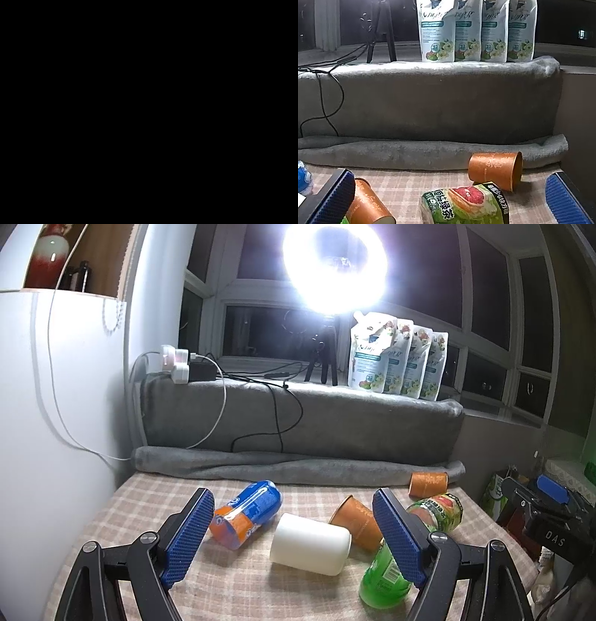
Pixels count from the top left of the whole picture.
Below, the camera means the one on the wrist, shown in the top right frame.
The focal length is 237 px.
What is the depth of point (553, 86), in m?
0.458
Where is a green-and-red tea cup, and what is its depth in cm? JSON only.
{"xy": [467, 216], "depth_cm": 24.5}
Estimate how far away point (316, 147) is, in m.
0.464
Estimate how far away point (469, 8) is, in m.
0.531
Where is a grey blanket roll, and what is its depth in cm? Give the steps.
Location: (401, 150)
Edge pixels: (400, 140), (400, 170)
Apparent size = 170 - 140 = 30 px
Physical size: about 6.1 cm
Distance = focal length * physical size / apparent size = 237 * 6.1 / 30 = 48.2 cm
